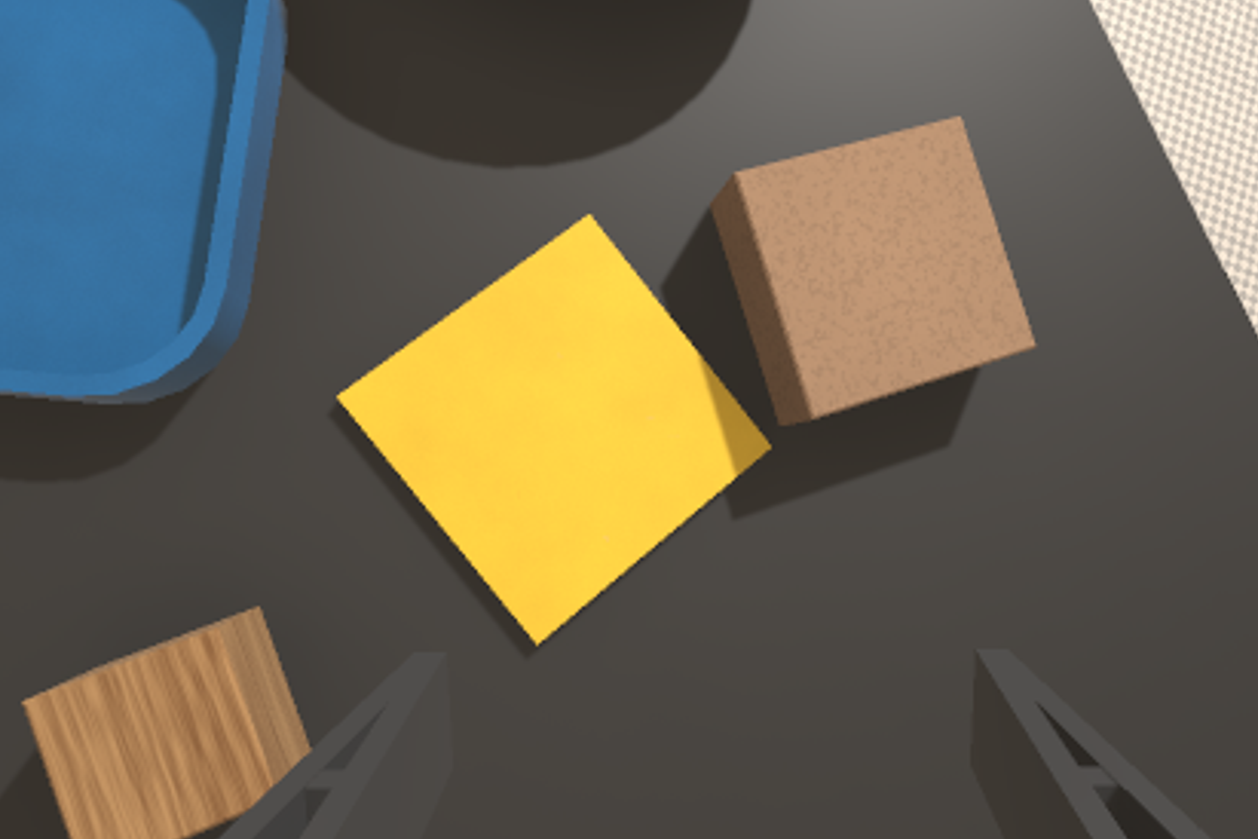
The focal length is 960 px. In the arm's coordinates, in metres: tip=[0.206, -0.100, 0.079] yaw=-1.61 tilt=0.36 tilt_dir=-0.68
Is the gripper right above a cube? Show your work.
Cube: at (166, 739)
Spot straight below the gripper: (591, 583)
Offset right in the image ≈ -0.100 m
Offset up in the image ≈ -0.028 m
Image right, in the arm's axes = (cos(yaw), sin(yaw)) = (cos(-1.61), sin(-1.61)) = (-0.039, -0.999)
Image up, in the arm's axes = (-sin(yaw), cos(yaw)) = (0.999, -0.039)
Move = offset right · image right + offset up · image up = -0.100 · (-0.039, -0.999) + (-0.028) · (0.999, -0.039) = (-0.024, 0.101) m
Goal = tip + move = (0.206, -0.100) + (-0.024, 0.101) = (0.182, 0.001) m
Distance to move = √((-0.024)² + 0.101²) = 0.104 m
Lined up (within 0.02 m)? 0.104 ≥ 0.02, so no
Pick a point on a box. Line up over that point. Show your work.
Box: at (870, 270)
Spot straight below the gripper: (591, 583)
Offset right in the image ≈ 0.078 m
Offset up in the image ≈ 0.090 m
Image right, in the arm's axes = (cos(yaw), sin(yaw)) = (cos(-1.61), sin(-1.61)) = (-0.039, -0.999)
Image up, in the arm's axes = (-sin(yaw), cos(yaw)) = (0.999, -0.039)
Move = offset right · image right + offset up · image up = 0.078 · (-0.039, -0.999) + 0.090 · (0.999, -0.039) = (0.087, -0.081) m
Goal = tip + move = (0.206, -0.100) + (0.087, -0.081) = (0.293, -0.181) m
Distance to move = √(0.087² + (-0.081)²) = 0.119 m
Lined up already (within 0.02 m)? 0.119 ≥ 0.02, so no
